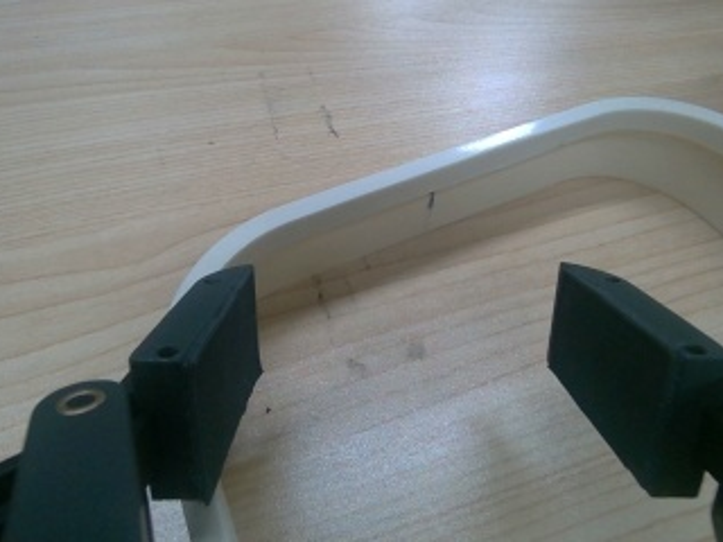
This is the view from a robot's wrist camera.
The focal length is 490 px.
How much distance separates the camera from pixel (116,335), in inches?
That's 5.3in.
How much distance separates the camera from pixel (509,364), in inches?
That's 5.3in.
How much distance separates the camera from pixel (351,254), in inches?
That's 5.9in.
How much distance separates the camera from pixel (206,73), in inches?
That's 8.1in.
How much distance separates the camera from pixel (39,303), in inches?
That's 5.5in.
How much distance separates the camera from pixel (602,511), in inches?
That's 4.4in.
